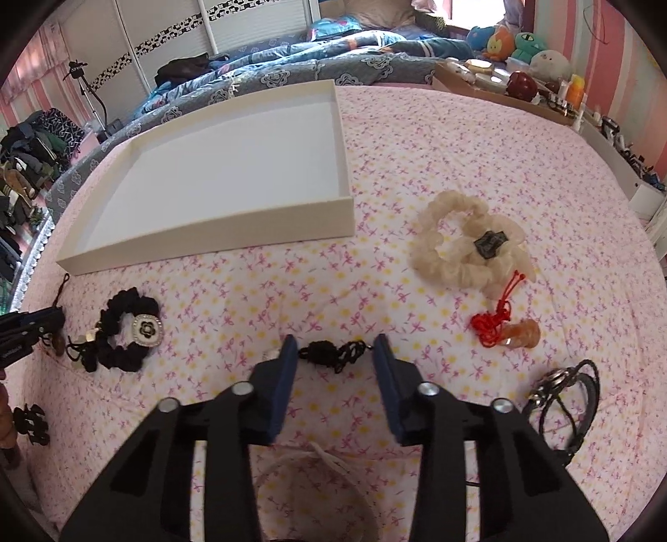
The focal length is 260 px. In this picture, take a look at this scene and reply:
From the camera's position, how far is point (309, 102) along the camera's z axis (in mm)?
282

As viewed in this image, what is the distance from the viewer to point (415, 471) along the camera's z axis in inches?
3.69

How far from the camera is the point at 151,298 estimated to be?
0.489 feet

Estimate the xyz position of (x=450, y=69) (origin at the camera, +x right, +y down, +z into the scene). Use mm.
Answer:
(260, -460, 393)

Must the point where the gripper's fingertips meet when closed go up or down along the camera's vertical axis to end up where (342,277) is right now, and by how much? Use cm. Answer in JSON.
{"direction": "up", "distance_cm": 3.5}

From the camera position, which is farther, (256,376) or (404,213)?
(404,213)

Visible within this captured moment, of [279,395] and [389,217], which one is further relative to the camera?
[389,217]

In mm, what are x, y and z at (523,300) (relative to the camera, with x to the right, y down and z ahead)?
(122, 17, 132)

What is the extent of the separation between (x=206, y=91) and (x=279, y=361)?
834 millimetres

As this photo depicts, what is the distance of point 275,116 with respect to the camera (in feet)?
0.908

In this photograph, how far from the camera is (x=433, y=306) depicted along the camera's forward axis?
0.139m

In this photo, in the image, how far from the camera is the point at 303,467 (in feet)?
0.329

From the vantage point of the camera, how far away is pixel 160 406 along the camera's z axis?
0.062 m

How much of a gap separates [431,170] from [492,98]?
14.51 inches

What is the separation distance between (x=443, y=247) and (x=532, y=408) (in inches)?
4.54

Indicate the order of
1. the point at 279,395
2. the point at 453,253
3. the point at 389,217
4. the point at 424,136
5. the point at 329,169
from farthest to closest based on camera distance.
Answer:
the point at 424,136, the point at 329,169, the point at 389,217, the point at 453,253, the point at 279,395

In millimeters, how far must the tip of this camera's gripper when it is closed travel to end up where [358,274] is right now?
46

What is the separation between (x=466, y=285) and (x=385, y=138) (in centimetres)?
18.0

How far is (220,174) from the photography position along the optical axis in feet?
0.731

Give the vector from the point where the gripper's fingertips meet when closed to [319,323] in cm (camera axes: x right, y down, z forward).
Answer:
(-0.9, -0.9, 1.1)

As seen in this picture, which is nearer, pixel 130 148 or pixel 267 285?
pixel 267 285

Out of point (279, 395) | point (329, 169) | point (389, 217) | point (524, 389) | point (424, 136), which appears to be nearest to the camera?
point (279, 395)

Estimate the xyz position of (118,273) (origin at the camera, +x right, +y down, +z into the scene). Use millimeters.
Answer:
(-203, 0, 177)

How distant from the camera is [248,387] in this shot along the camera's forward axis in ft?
0.249

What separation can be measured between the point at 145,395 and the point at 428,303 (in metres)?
0.192

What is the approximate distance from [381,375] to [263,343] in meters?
0.071

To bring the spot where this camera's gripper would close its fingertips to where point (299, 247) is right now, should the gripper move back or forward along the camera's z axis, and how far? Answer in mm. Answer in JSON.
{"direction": "forward", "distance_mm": 39}
